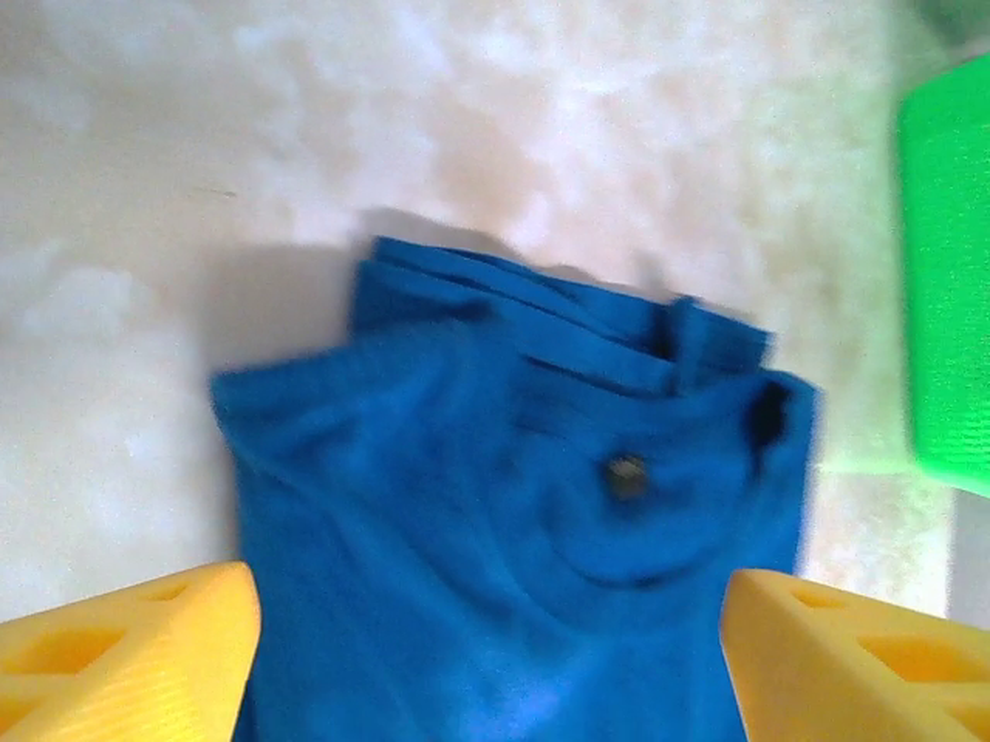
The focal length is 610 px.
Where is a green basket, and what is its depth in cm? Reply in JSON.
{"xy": [947, 279], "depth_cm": 42.7}
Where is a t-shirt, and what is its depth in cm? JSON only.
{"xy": [511, 510], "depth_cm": 17.2}
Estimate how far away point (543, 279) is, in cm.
20.3
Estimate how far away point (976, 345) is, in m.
0.42
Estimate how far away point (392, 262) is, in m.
0.16
